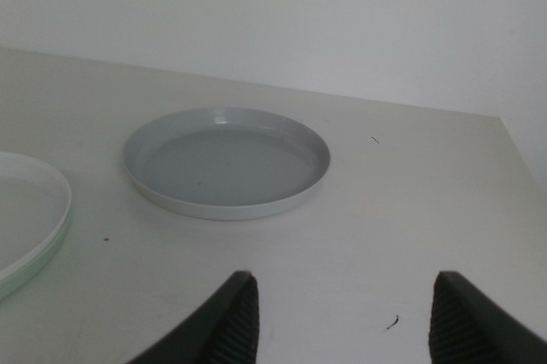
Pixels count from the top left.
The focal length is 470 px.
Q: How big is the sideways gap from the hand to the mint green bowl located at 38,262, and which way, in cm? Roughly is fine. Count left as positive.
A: +19
